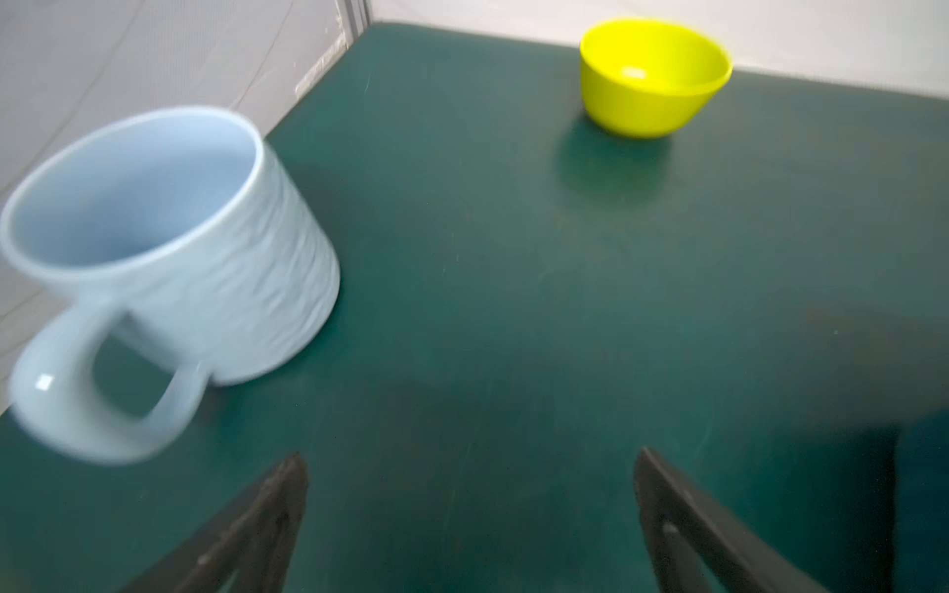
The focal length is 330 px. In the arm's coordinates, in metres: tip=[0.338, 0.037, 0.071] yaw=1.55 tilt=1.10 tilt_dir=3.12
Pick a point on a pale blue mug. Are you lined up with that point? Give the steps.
Pale blue mug: pixel (170, 266)
Going straight down, the gripper lands at: (468, 499)
Offset right in the image ≈ -0.100 m
Offset up in the image ≈ 0.056 m
Image right, in the arm's axes = (cos(yaw), sin(yaw)) = (cos(1.55), sin(1.55)) = (0.021, 1.000)
Image up, in the arm's axes = (-sin(yaw), cos(yaw)) = (-1.000, 0.021)
Move = offset right * image right + offset up * image up = -0.100 * (0.021, 1.000) + 0.056 * (-1.000, 0.021) = (-0.058, -0.099) m
Target = tip + move = (0.338, 0.037) + (-0.058, -0.099) = (0.280, -0.062) m
Distance to move = sqrt((-0.058)^2 + (-0.099)^2) = 0.115 m
Lined up (within 0.02 m)? 0.115 >= 0.02, so no
